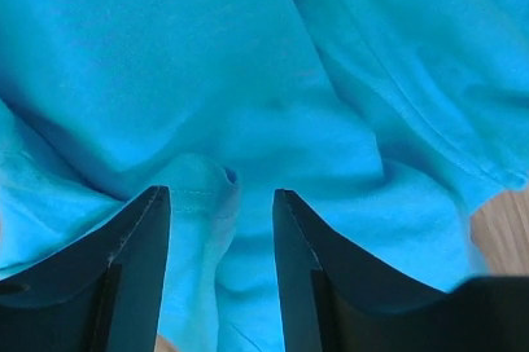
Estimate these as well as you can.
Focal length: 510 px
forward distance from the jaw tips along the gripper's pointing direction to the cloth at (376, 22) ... 6.0 centimeters
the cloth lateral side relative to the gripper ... Right
